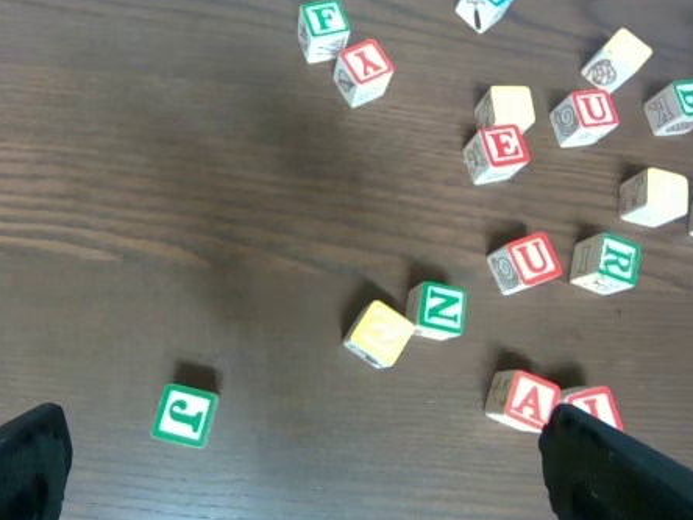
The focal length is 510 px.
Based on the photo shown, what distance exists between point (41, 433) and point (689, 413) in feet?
1.35

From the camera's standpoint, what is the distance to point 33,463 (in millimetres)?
81

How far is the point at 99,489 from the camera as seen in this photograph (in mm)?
287

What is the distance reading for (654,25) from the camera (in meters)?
0.46

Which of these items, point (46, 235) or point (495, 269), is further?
point (495, 269)

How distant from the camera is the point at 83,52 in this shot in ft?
1.17

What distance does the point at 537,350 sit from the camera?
0.36 metres

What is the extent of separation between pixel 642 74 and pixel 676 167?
0.09 meters

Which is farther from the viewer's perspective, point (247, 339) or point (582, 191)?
point (582, 191)

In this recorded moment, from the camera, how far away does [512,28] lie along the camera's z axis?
0.43 metres

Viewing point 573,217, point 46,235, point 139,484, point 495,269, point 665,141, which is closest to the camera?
point 139,484

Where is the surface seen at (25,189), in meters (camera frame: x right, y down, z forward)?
(-0.218, -0.048, 0.324)

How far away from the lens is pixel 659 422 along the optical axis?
0.36 meters

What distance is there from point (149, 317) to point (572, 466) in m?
0.28

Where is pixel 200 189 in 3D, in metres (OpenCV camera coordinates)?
(-0.102, -0.049, 0.346)

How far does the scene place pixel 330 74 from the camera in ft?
1.27

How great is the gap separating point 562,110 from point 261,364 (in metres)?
0.29

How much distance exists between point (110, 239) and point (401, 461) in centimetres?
23.8

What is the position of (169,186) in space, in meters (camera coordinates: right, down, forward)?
(-0.123, -0.051, 0.342)

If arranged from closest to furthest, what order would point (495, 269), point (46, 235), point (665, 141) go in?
point (46, 235) < point (495, 269) < point (665, 141)

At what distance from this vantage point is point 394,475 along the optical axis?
320 millimetres

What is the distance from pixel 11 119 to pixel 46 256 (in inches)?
4.18
